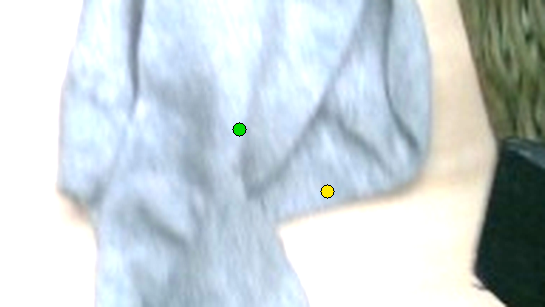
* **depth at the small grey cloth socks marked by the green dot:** 18.5 cm
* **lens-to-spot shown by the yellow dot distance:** 18.9 cm
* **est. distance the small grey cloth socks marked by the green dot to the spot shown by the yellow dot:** 3.2 cm
